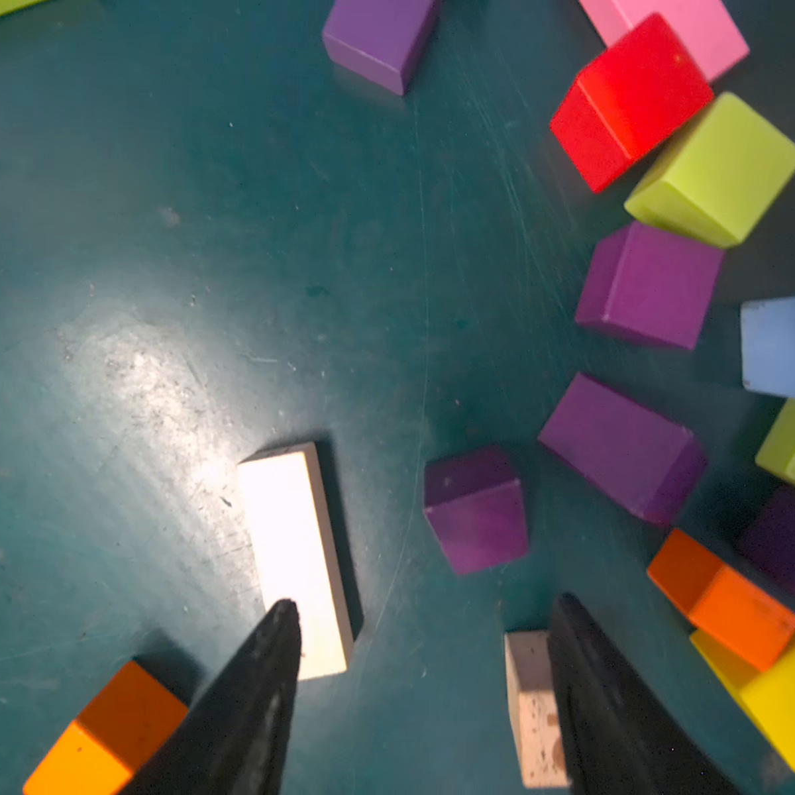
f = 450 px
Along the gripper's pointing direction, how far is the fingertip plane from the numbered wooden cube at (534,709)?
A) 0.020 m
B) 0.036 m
A
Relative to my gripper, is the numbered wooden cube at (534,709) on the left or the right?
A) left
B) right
B
